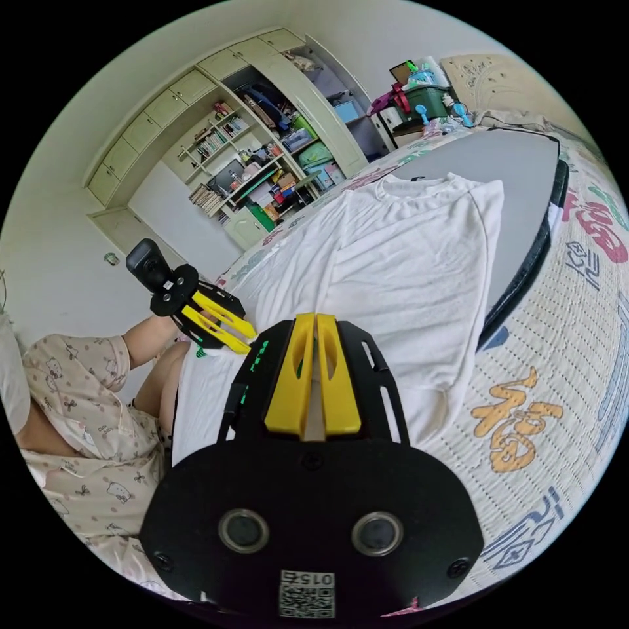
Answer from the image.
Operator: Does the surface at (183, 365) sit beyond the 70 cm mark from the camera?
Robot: nope
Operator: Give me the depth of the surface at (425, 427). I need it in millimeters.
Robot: 103 mm
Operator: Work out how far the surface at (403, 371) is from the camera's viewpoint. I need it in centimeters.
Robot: 12.9 cm
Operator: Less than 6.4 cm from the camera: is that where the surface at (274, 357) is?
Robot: nope
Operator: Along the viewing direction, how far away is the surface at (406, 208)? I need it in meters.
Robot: 0.249 m
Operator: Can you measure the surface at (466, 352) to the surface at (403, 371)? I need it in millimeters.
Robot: 50 mm
